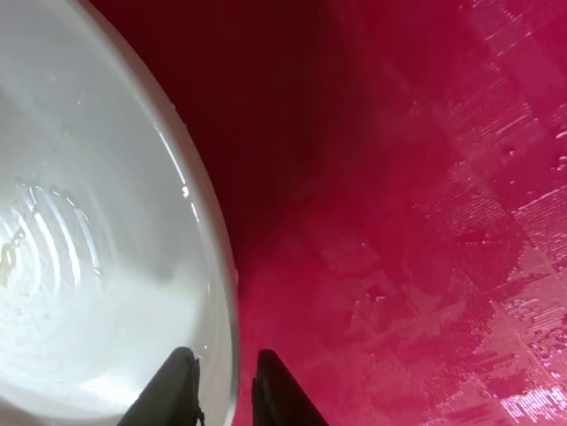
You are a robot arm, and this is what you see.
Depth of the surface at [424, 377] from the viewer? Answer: Around 109 millimetres.
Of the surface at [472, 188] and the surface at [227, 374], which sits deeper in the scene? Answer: The surface at [227, 374].
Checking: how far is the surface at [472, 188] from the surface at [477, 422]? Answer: Around 59 millimetres.
